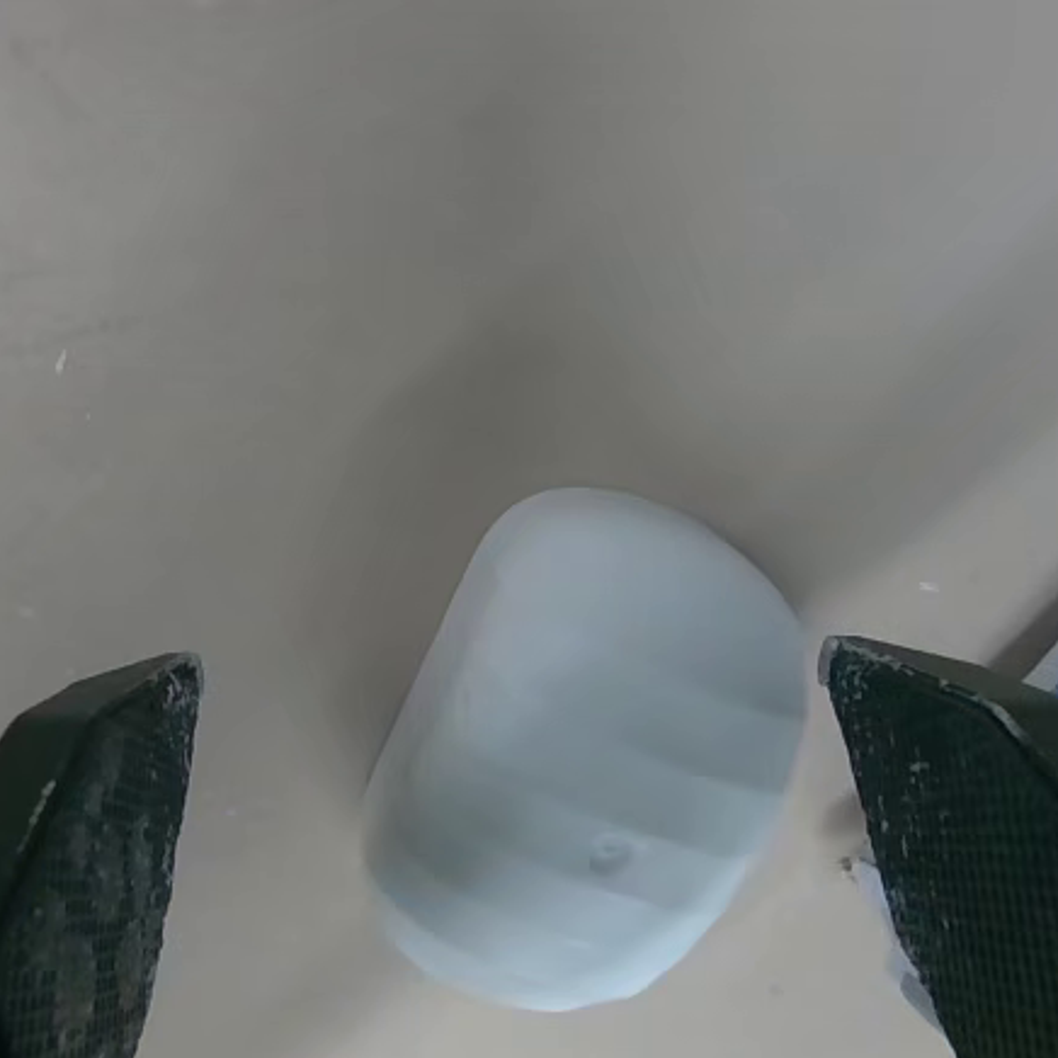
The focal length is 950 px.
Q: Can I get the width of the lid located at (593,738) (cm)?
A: approx. 4.0 centimetres
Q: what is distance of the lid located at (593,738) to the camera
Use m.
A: approx. 0.092 metres
